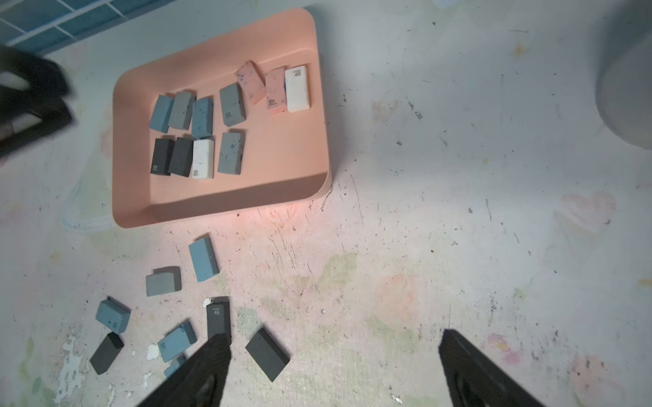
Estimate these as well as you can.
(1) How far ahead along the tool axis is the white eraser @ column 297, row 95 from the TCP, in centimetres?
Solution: 22.8
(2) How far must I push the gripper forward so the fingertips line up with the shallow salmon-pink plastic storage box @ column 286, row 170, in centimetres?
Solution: 19.6
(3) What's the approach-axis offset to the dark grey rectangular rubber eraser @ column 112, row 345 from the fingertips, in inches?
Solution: 5.1
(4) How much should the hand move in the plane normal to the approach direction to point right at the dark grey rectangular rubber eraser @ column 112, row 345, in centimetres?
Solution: 28.6 to the left, 19.5 down
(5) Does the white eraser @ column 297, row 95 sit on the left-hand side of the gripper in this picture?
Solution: Yes
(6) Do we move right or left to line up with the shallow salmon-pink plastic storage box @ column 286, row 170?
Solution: left
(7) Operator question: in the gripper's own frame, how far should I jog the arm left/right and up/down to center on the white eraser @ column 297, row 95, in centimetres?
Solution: 3.8 to the left, 8.0 up
